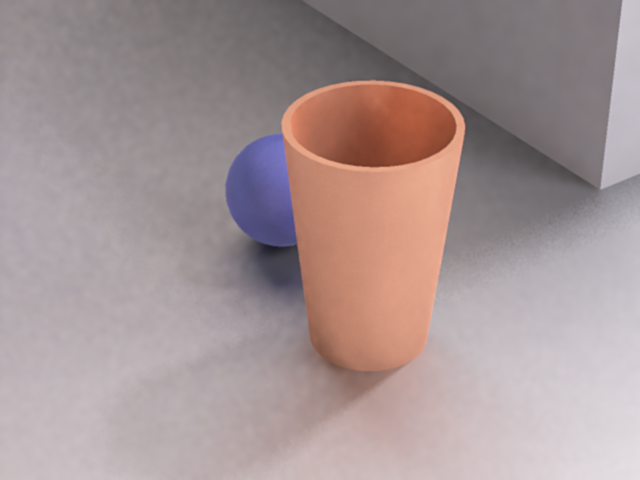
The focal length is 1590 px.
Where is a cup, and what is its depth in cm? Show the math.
Pixel: (371, 215)
Opposite edges: (373, 81), (373, 370)
Span in pixels = 370 - 81 = 289 px
Actual span ≈ 11.0 cm
Distance = focal length · actual span / span in pixels = 1590 · 11.0 / 289 = 60.5 cm
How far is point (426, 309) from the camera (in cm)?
60.1
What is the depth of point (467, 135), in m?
0.76
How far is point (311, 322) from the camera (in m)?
0.61
